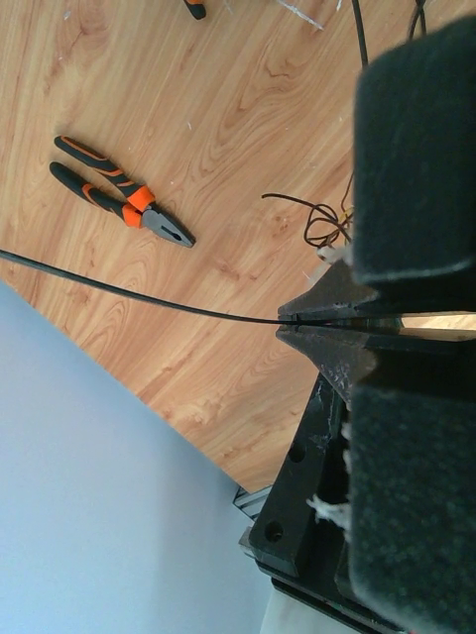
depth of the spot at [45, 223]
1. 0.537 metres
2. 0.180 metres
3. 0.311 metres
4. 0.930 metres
1
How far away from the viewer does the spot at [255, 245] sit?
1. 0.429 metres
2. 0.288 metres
1
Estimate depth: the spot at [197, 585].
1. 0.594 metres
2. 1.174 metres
1
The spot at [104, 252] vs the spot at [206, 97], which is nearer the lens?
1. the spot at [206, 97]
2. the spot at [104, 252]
1
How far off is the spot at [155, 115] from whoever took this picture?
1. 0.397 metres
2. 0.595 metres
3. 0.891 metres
1
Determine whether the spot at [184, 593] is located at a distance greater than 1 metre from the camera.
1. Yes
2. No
2
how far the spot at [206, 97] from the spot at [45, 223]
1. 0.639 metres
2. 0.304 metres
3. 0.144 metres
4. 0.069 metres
2
